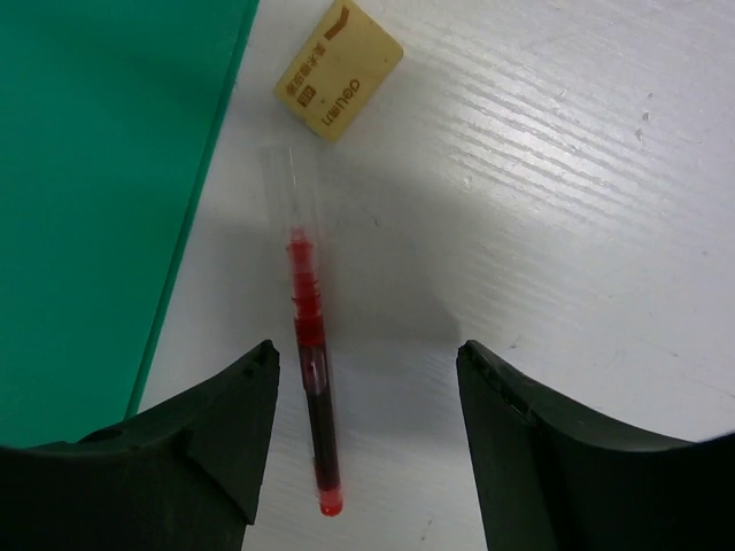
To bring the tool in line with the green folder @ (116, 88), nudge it left.
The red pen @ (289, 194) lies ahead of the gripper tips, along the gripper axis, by 3.2 centimeters.
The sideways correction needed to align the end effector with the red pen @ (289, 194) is 2.4 centimeters left.
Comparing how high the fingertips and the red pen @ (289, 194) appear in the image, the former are lower.
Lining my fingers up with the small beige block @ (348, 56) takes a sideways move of 0.4 centimeters left.
